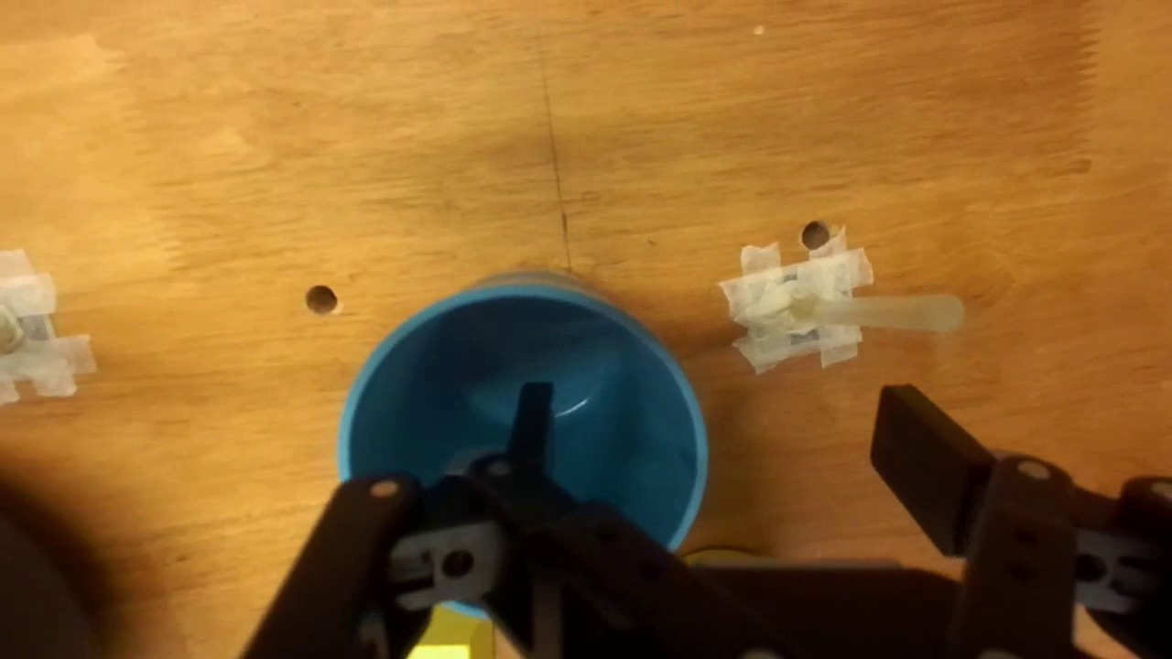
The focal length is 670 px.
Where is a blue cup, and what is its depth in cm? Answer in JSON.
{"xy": [526, 330], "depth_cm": 21.5}
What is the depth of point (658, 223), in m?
0.21
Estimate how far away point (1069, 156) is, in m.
0.21
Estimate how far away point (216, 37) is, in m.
0.19
